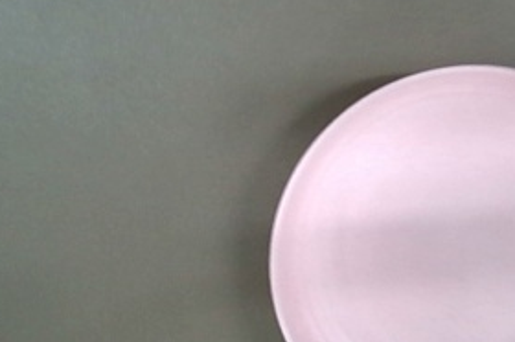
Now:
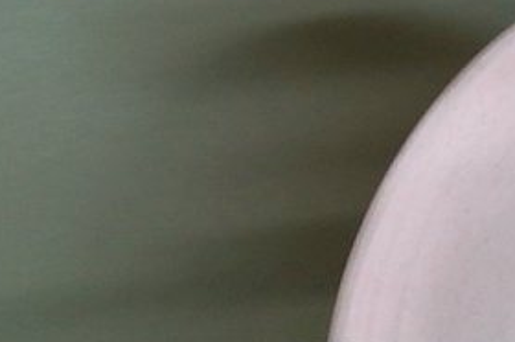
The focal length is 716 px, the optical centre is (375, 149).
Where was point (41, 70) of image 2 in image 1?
[264, 43]
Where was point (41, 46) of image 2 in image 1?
[265, 28]
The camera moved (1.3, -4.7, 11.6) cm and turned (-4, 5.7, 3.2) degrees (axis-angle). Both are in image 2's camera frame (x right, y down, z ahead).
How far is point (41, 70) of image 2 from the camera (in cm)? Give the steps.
Match in image 1: (264, 43)
Lens distortion: small
Corrected for the turn = (264, 43) rotated by (4, -5.7, -3.2) degrees = (180, -3)
Parallax in x = 180 - 41 = 139 px
Pixels from centre = 180 - 375 = -195 px
Depth = (focal length · move right - pixels from centre · move ahead) / parallax = (716 · 1.3 - (-195) · 11.6) / 139 = (930.8 - (-2262)) / 139 = 3192.8 / 139 = 23.0 cm
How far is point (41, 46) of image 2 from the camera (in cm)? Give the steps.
Match in image 1: (265, 28)
Lens distortion: small
Corrected for the turn = (265, 28) rotated by (4, -5.7, -3.2) degrees = (180, -19)
Parallax in x = 180 - 41 = 139 px
Pixels from centre = 180 - 375 = -195 px
Depth = (focal length · move right - pixels from centre · move ahead) / parallax = (716 · 1.3 - (-195) · 11.6) / 139 = (930.8 - (-2262)) / 139 = 3192.8 / 139 = 23.0 cm
